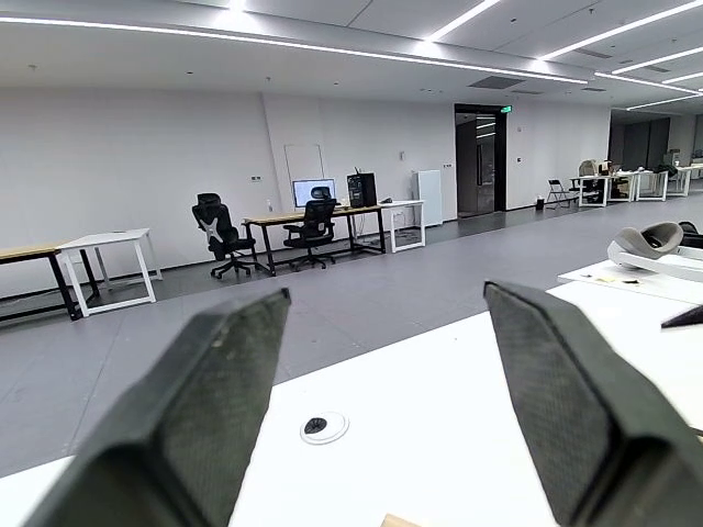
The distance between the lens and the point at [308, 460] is 361 mm.
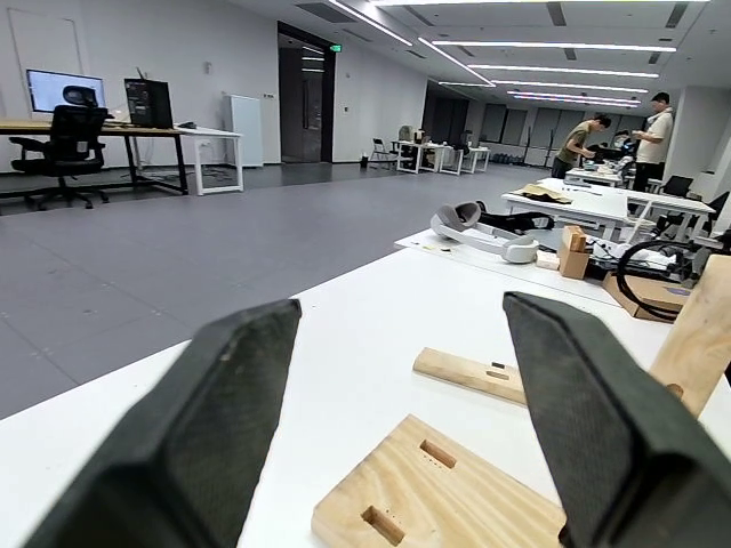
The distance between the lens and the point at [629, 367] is 60 mm.
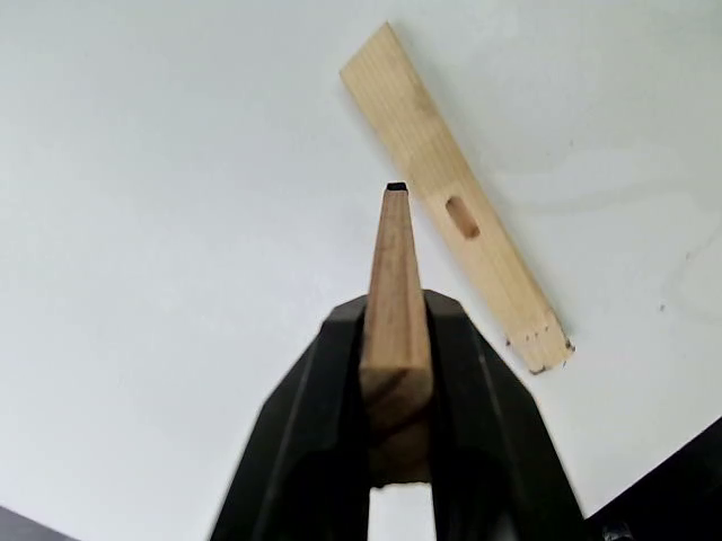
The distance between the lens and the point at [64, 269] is 251 mm.
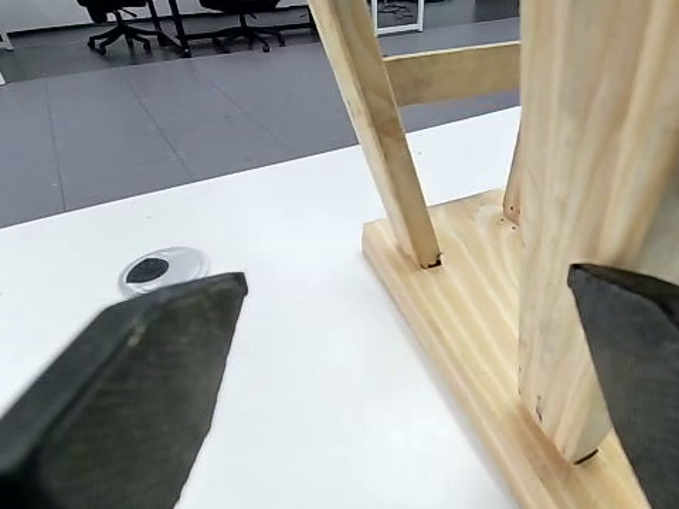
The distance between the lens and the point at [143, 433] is 66 mm.
